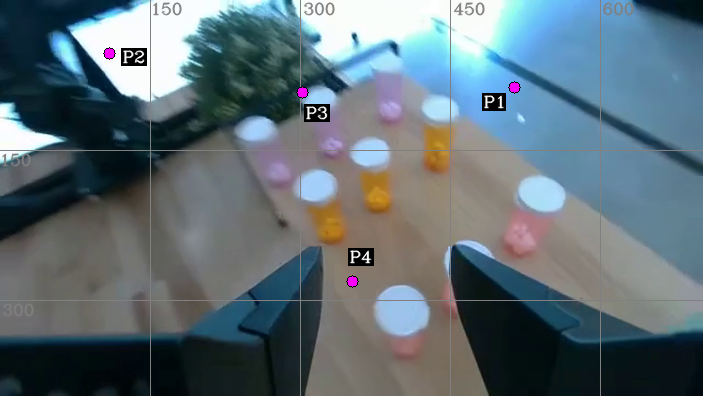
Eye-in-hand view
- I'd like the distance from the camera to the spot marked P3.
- 16.3 in
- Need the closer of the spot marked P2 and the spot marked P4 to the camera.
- the spot marked P4
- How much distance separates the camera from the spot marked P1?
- 71.7 in
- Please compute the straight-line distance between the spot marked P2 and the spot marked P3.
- 24.2 in
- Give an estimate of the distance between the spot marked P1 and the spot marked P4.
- 73.4 in
